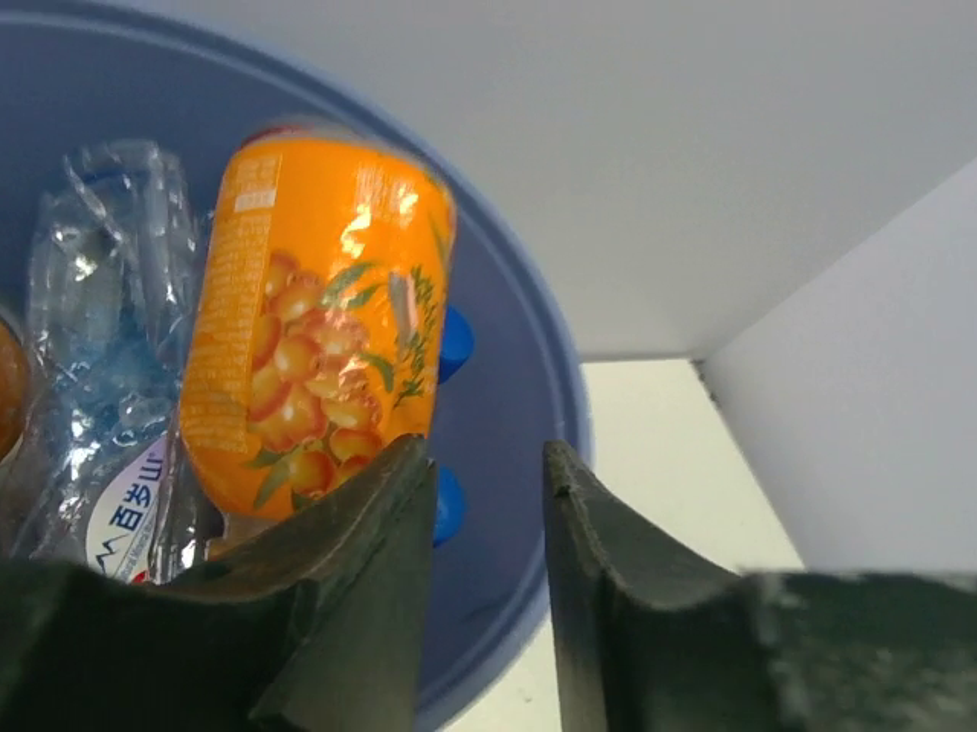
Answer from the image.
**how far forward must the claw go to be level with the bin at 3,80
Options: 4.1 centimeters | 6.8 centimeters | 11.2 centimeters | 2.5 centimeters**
11.2 centimeters

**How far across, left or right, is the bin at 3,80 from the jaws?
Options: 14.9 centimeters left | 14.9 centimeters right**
14.9 centimeters left

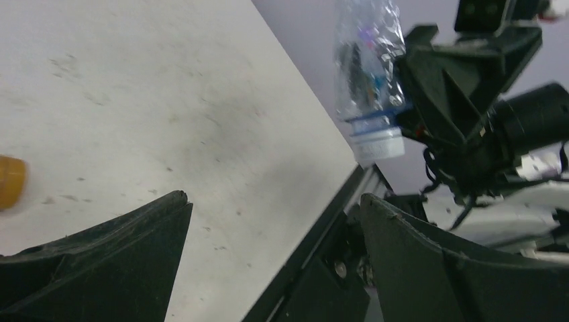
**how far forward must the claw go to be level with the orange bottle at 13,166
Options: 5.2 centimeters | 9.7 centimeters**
5.2 centimeters

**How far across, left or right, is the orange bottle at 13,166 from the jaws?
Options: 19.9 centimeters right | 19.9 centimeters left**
19.9 centimeters left

